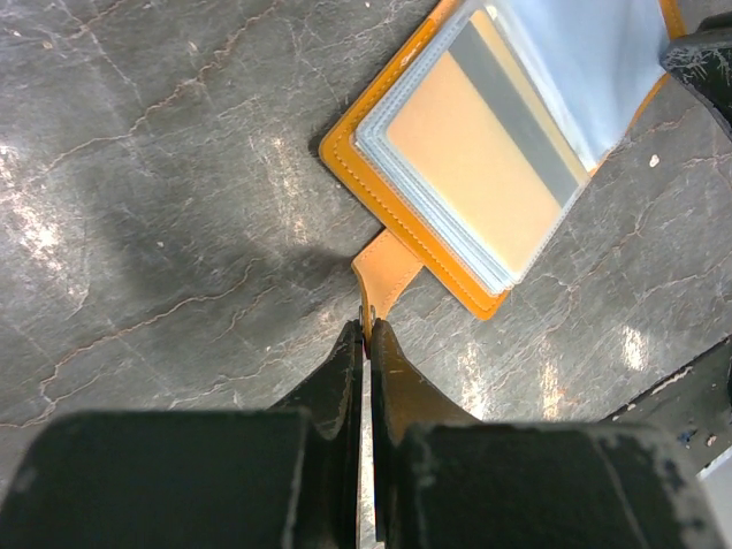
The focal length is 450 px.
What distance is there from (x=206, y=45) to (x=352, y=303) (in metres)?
0.094

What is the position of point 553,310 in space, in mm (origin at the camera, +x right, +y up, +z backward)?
(92, -18, -220)

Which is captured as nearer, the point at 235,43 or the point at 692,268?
the point at 235,43

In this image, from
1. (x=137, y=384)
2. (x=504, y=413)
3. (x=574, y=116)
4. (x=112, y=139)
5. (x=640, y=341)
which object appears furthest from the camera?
(x=640, y=341)

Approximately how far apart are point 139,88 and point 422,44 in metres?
0.087

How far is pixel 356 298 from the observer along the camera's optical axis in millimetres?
167

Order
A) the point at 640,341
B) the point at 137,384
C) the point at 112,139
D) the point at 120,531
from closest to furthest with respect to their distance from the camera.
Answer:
the point at 120,531, the point at 112,139, the point at 137,384, the point at 640,341

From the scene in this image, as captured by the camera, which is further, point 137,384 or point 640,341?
point 640,341

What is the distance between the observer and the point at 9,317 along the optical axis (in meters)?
0.121

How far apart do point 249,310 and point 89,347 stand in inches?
1.84

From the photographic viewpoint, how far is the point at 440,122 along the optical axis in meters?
0.155

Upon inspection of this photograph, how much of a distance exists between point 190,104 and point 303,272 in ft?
0.202

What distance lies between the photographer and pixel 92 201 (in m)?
0.122

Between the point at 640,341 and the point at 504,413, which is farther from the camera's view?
the point at 640,341

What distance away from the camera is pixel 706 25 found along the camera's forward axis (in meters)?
0.191

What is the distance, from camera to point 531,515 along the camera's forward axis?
0.029 m

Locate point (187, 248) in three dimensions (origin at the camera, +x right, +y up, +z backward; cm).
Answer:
(-5.4, 0.8, -13.6)

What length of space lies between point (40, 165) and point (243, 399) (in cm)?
9.3

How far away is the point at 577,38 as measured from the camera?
17.3 cm

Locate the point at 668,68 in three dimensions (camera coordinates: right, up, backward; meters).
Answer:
(0.132, 0.090, -0.192)

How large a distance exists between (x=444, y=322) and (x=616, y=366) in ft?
0.454

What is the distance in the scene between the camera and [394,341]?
0.126m

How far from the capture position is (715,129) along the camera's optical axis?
24.0 cm
